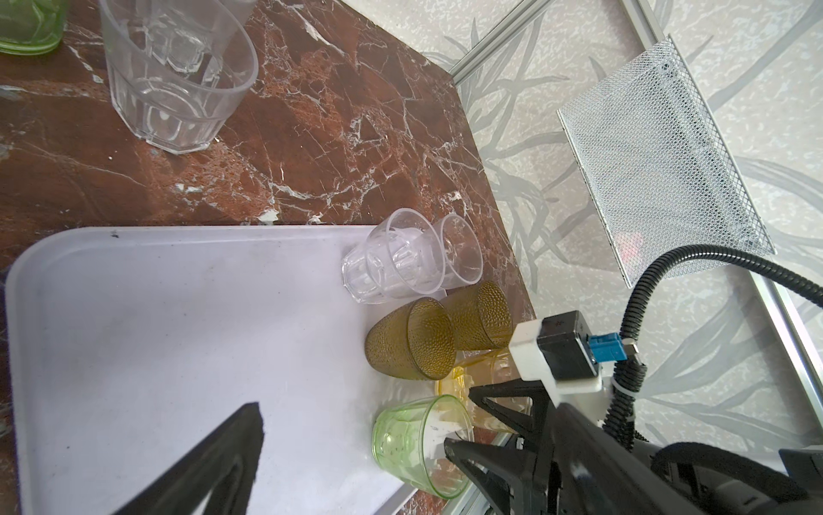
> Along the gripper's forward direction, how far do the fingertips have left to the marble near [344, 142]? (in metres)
Approximately 0.355 m
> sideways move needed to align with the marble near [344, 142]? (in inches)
Left: 3.3 in
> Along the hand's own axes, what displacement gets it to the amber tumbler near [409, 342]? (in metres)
Right: 0.002 m / down: 0.090 m / forward: 0.135 m
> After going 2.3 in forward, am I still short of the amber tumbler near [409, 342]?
Yes
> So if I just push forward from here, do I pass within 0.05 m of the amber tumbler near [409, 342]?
No
